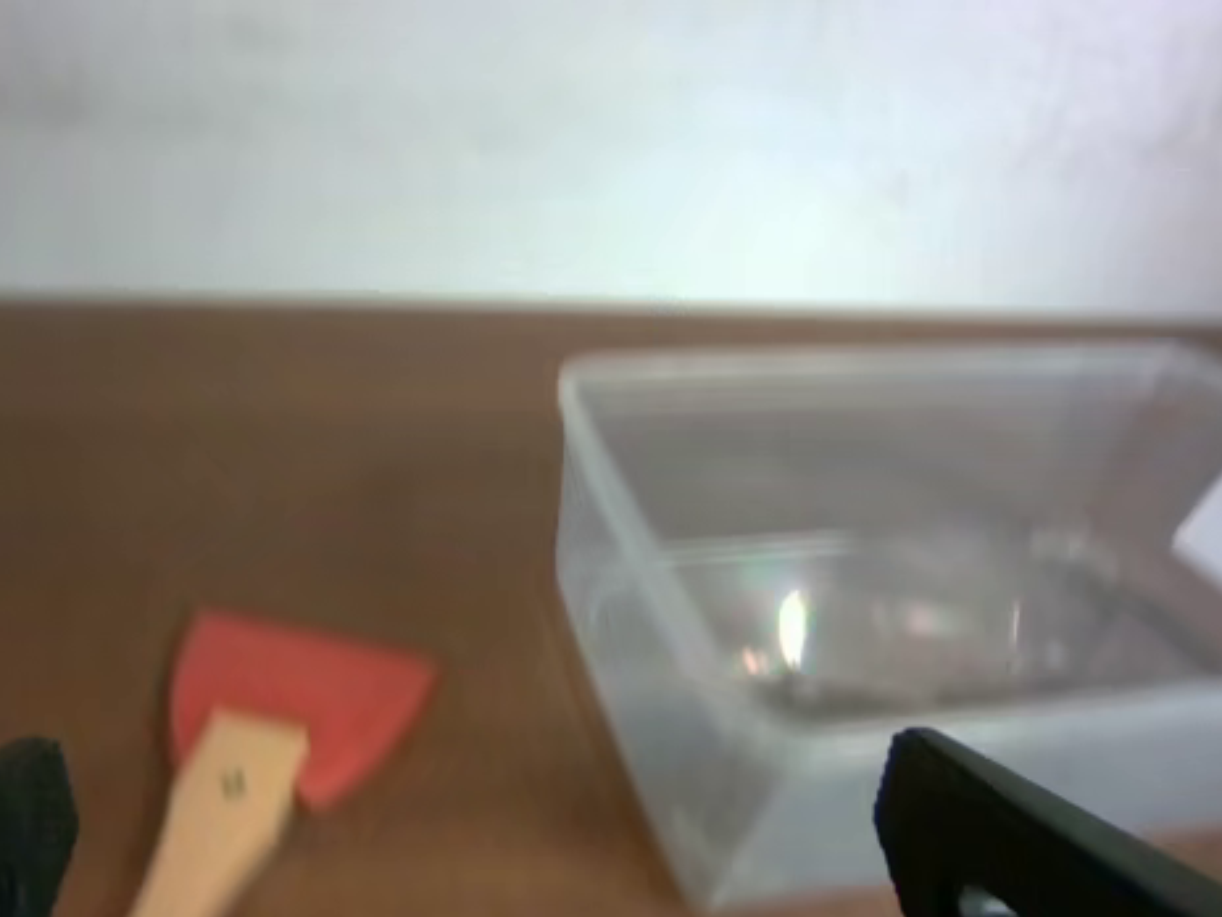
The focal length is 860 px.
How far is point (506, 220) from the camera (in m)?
0.604
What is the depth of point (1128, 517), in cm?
42.3
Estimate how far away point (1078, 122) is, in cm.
60.5
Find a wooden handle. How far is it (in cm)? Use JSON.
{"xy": [230, 799], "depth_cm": 26.4}
